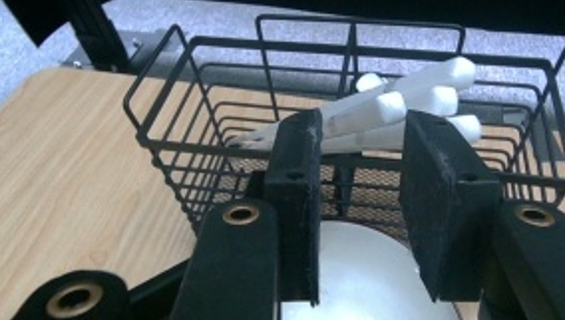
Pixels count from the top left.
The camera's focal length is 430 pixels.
For the spot at pixel 528,221 and the spot at pixel 217,56, which is farther from the camera?
Options: the spot at pixel 528,221 | the spot at pixel 217,56
the spot at pixel 217,56
For the spot at pixel 526,48 and the spot at pixel 126,207, which is farther from the camera?
Options: the spot at pixel 126,207 | the spot at pixel 526,48
the spot at pixel 526,48
For the spot at pixel 146,177 and the spot at pixel 88,110, which is farther from the camera?
Options: the spot at pixel 146,177 | the spot at pixel 88,110
the spot at pixel 88,110
Camera-to-spot at pixel 50,158 range?
Options: 23.9 cm | 39.7 cm | 14.4 cm
39.7 cm
So how far is the spot at pixel 217,56 from the spot at pixel 146,177?
Options: 220.5 cm | 113.2 cm
113.2 cm
